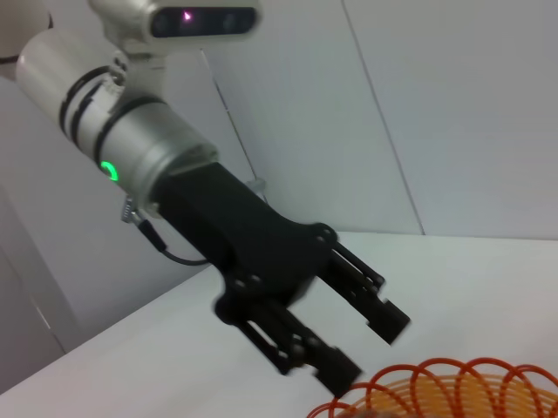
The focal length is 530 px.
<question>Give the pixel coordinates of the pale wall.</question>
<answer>(453, 104)</answer>
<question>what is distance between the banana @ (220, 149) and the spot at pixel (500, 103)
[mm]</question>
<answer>not in the image</answer>
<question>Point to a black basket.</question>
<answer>can't see any black basket</answer>
